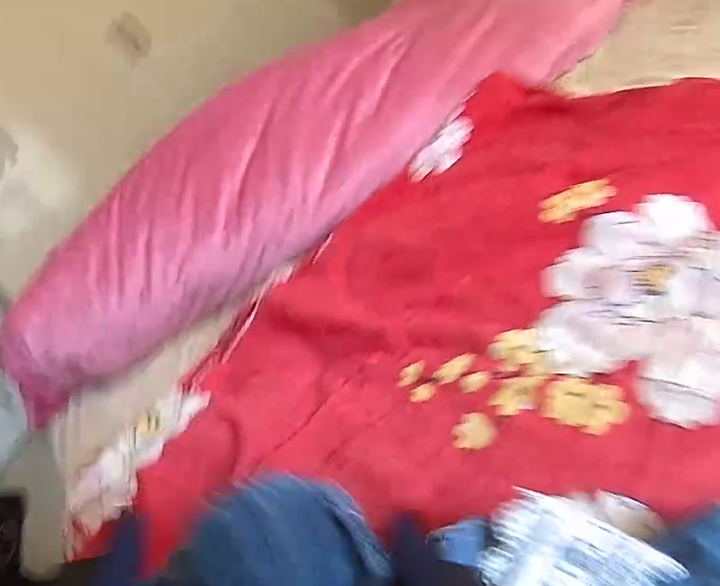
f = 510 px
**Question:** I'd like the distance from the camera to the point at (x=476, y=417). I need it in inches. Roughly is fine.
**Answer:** approximately 11 inches

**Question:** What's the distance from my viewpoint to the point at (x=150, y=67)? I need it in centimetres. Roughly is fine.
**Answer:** approximately 210 centimetres

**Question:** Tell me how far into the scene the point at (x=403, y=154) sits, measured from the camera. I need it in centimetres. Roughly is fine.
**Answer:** approximately 59 centimetres

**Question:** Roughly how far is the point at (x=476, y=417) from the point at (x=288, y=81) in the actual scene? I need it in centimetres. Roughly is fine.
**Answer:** approximately 48 centimetres

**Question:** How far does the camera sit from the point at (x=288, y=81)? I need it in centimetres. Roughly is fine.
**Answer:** approximately 60 centimetres

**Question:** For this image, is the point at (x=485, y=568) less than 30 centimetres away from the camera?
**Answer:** yes

